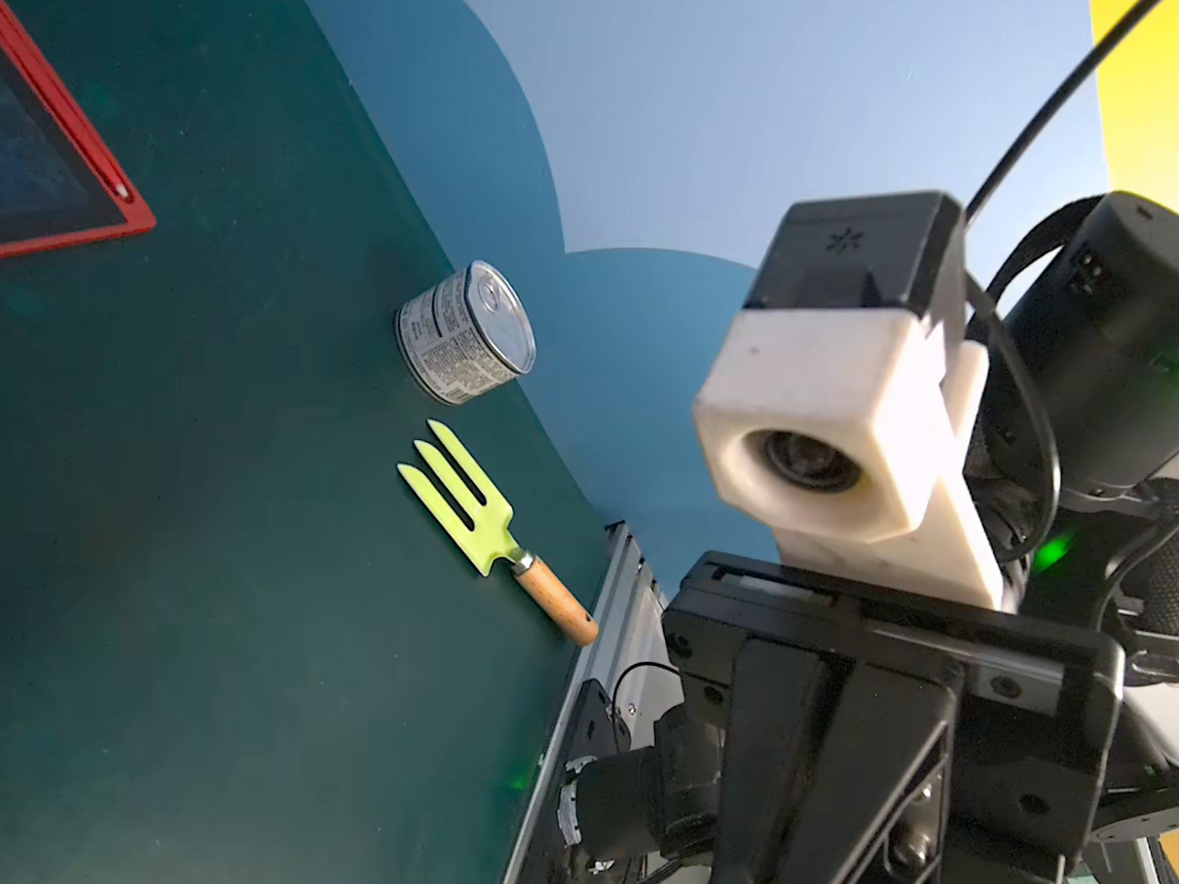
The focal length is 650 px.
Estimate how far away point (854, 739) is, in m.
0.13
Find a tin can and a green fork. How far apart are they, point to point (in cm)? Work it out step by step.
Tin can: at (462, 329), depth: about 41.0 cm
Green fork: at (489, 544), depth: about 44.0 cm
Difference across the image: about 12.8 cm
Depth difference = 44.0 - 41.0 = 3.0 cm
Straight-line distance = sqrt(difference across the image^2 + depth difference^2) = sqrt(12.8^2 + 3.0^2) = 13.1 cm
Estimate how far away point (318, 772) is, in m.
0.28
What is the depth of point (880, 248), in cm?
11.0
